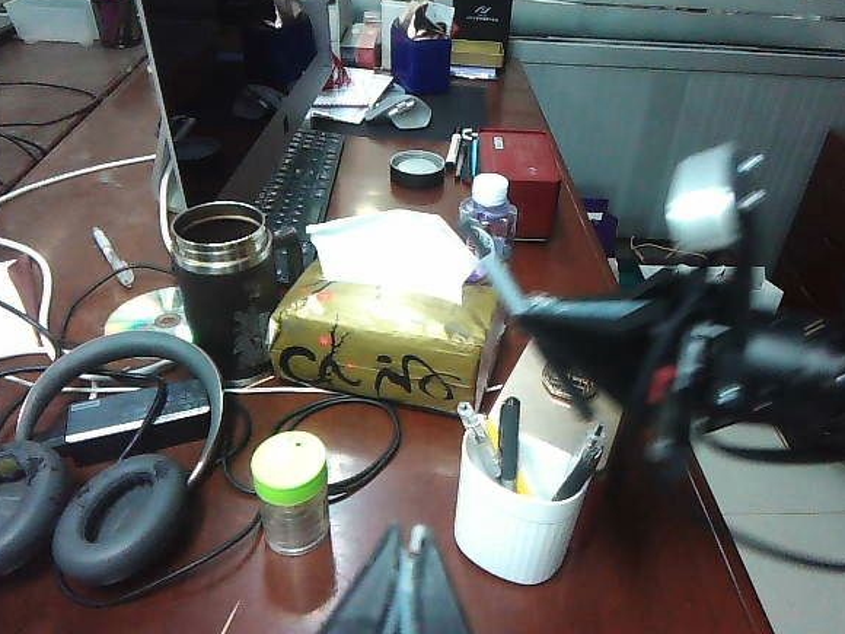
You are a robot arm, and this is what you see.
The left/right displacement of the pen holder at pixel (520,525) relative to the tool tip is 1.6 inches to the right.
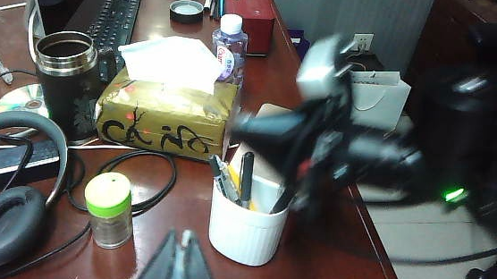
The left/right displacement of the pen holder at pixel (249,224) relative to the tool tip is 1.6 inches to the right.
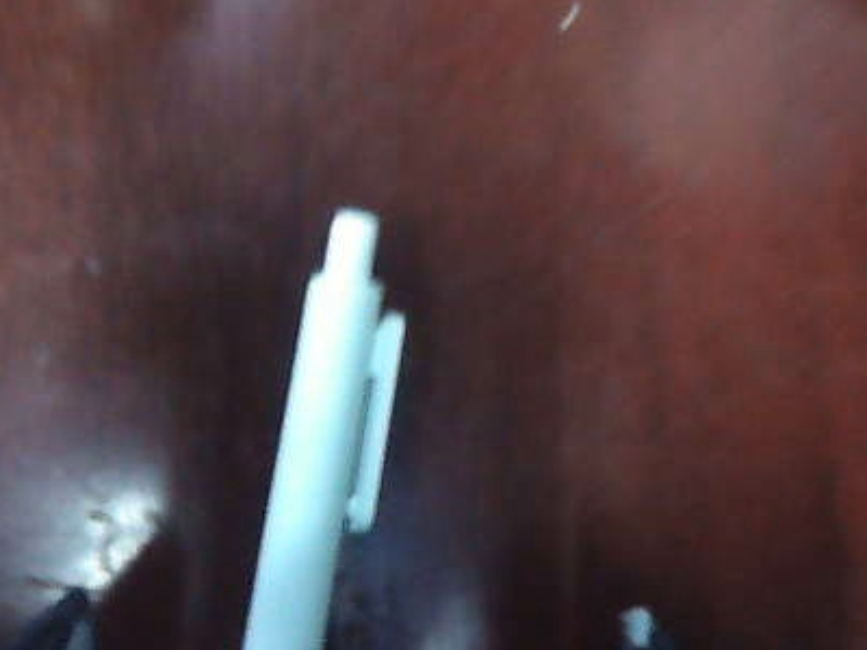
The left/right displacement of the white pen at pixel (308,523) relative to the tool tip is 0.3 inches to the left.
